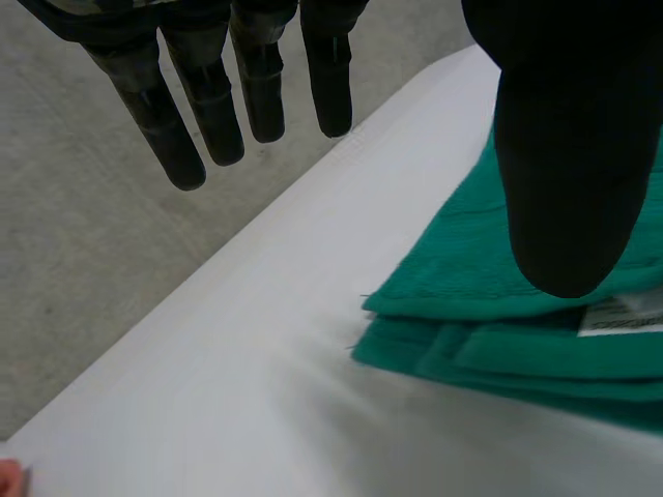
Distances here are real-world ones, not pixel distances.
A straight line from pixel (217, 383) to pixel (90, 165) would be 17.3 in long.
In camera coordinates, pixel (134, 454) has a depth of 12.9 in.
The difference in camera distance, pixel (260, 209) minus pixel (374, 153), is 5.8 in.
